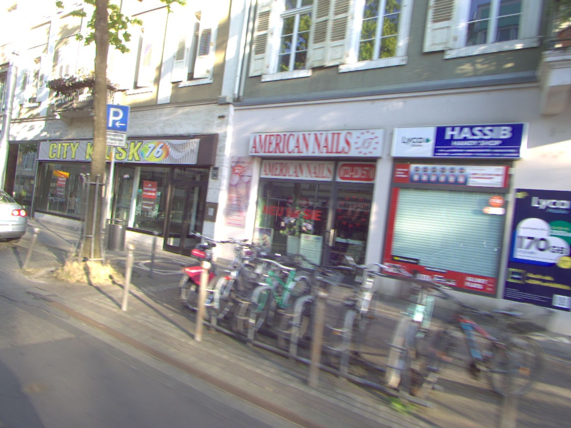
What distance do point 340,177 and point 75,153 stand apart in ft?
36.2

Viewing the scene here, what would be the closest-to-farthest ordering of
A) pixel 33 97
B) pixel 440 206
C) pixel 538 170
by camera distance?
pixel 538 170 → pixel 440 206 → pixel 33 97

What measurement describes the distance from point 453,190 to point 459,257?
129 centimetres

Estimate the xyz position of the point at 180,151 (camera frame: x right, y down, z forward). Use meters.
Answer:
(-3.27, -1.84, 10.76)

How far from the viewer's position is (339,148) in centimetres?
837

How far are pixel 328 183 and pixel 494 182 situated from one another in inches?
139

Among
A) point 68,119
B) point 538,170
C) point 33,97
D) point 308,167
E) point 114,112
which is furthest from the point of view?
point 33,97

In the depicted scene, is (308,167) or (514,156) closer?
(514,156)

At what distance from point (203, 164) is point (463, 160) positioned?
679 cm

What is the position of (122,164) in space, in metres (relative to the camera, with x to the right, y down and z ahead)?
(-5.85, -1.69, 12.43)

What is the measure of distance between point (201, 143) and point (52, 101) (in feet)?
33.5

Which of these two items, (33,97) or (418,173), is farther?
(33,97)

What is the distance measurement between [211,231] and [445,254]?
19.9ft

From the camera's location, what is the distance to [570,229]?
6.32 m

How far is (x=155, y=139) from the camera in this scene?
1137 centimetres

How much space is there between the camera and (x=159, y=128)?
11.5m

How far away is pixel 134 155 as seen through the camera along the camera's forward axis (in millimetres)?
11838

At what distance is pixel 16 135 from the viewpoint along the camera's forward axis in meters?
16.8

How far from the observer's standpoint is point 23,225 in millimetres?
8639

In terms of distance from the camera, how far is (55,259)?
780 cm

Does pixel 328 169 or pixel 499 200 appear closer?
pixel 499 200

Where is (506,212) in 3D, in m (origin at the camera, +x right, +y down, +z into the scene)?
(4.11, -0.03, 6.77)

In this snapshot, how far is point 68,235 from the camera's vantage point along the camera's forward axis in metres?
11.6
